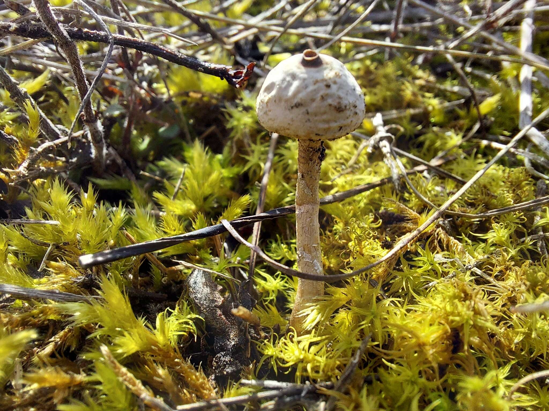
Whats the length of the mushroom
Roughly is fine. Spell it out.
one inch
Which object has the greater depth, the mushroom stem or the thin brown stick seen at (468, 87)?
the thin brown stick
